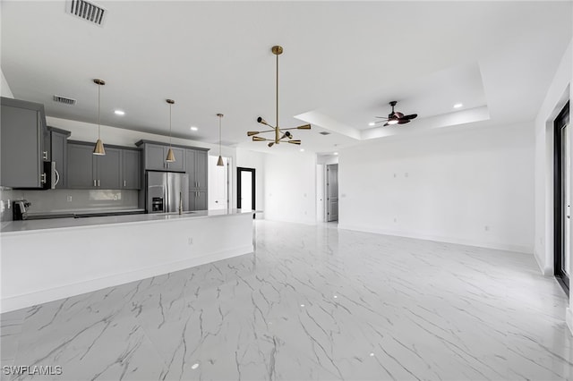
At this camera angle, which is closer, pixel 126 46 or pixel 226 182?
pixel 126 46

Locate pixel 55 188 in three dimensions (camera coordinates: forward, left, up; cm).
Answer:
(452, 427, 4)

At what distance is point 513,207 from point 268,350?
19.3 ft

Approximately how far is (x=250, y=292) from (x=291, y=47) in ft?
9.29

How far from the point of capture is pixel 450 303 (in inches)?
109

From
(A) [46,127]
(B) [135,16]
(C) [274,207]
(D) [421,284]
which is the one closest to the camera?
(B) [135,16]

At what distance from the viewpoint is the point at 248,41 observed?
2.42 meters

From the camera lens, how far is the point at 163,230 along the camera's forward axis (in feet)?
12.5

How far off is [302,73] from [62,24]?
2359 millimetres

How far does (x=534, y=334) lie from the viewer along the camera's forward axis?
2188mm

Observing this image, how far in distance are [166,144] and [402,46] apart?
17.2ft

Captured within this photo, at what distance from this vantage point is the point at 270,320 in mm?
2398

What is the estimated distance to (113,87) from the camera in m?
3.49

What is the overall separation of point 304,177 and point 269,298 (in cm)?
701

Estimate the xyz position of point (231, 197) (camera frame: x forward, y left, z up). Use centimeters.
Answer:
(801, 180, -22)

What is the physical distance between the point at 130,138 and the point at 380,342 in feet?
21.1

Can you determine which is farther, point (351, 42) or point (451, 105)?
point (451, 105)

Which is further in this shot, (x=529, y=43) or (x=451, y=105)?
(x=451, y=105)

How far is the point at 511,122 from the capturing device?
5008mm

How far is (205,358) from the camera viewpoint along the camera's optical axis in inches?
73.4

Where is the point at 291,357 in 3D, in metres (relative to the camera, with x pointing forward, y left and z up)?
(1.88, -0.04, -1.28)

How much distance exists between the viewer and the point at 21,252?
2.72 metres

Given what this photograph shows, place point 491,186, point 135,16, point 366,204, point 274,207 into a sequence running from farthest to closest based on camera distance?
point 274,207, point 366,204, point 491,186, point 135,16
